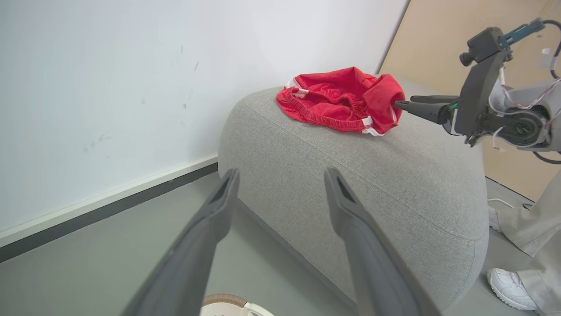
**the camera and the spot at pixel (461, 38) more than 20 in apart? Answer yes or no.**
Yes.

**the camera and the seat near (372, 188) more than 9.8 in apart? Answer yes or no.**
Yes.

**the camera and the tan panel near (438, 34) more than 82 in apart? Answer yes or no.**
No.

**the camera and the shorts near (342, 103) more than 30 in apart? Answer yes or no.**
No.

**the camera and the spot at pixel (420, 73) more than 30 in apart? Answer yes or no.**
Yes.

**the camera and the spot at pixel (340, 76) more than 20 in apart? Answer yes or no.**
No.

